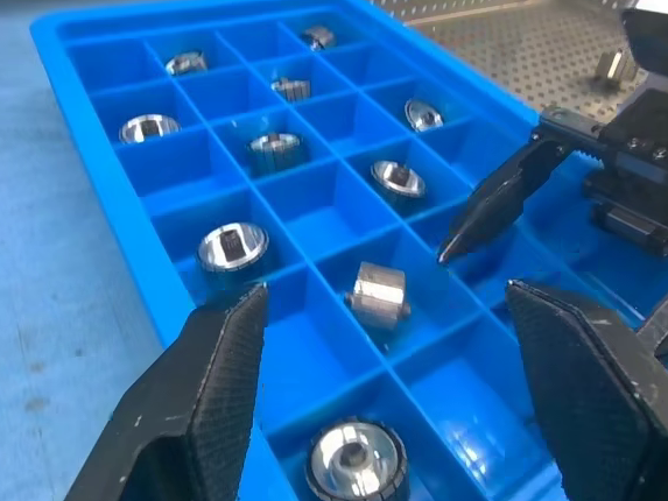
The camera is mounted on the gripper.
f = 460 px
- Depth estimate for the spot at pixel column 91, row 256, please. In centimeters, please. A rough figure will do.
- 24 cm
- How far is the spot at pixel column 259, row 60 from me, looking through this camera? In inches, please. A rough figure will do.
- 14 in
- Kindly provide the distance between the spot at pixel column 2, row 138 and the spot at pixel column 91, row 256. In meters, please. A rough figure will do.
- 0.14 m
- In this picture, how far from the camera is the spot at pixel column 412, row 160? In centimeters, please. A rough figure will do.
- 28 cm
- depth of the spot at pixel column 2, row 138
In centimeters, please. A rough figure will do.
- 30 cm
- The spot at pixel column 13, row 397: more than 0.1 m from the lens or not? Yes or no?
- Yes
